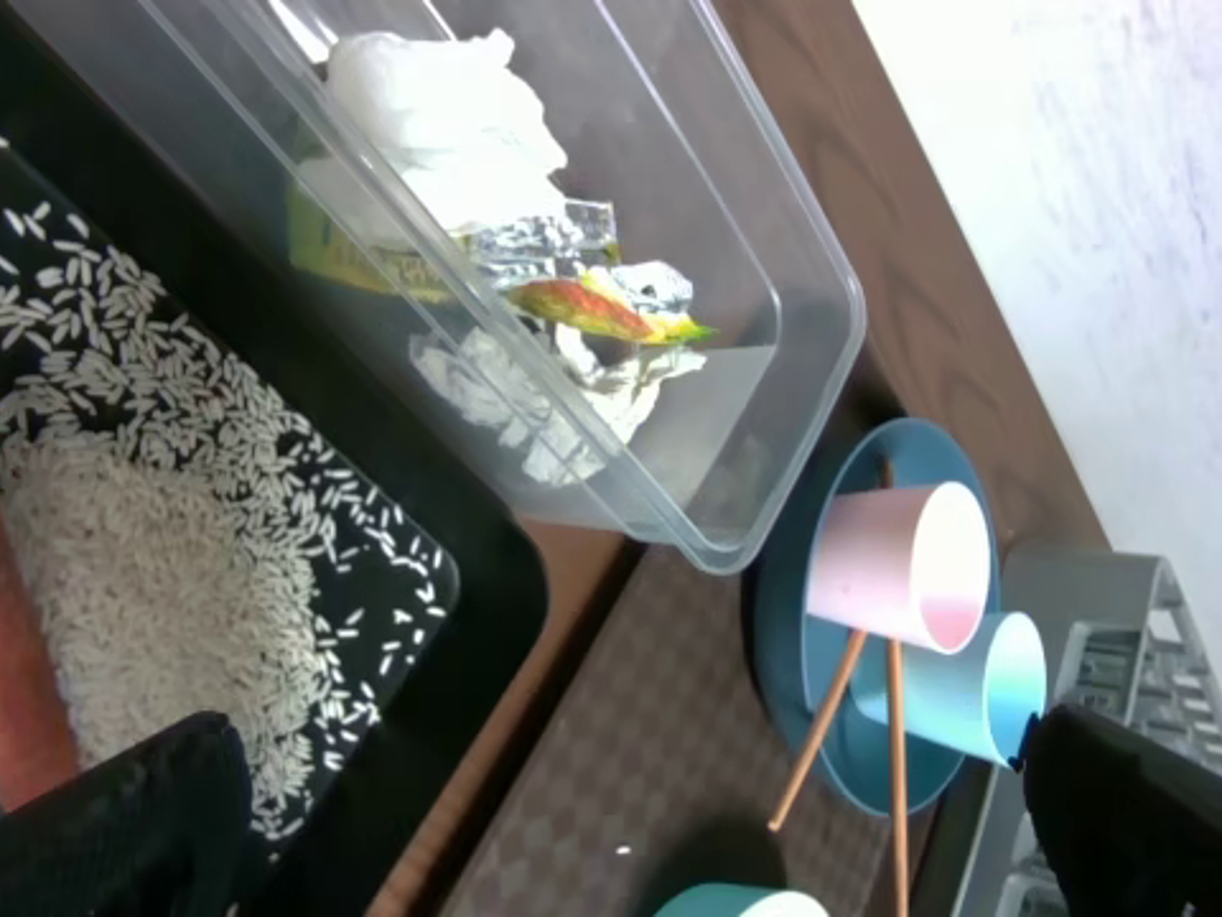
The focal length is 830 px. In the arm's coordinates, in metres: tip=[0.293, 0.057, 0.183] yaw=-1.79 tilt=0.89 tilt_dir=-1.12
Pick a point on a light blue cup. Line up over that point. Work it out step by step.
Light blue cup: at (976, 691)
Spot straight below the gripper: (157, 602)
Gap right in the image ≈ 0.328 m
Gap up in the image ≈ -0.060 m
Image right, in the arm's axes = (cos(yaw), sin(yaw)) = (cos(-1.79), sin(-1.79)) = (-0.217, -0.976)
Image up, in the arm's axes = (-sin(yaw), cos(yaw)) = (0.976, -0.217)
Move = gap right × image right + gap up × image up = 0.328 × (-0.217, -0.976) + (-0.060) × (0.976, -0.217) = (-0.130, -0.307) m
Goal = tip + move = (0.293, 0.057) + (-0.130, -0.307) = (0.163, -0.250) m
Distance to move = √((-0.130)² + (-0.307)²) = 0.333 m
Lined up before moving (within 0.02 m)? 0.333 ≥ 0.02, so no
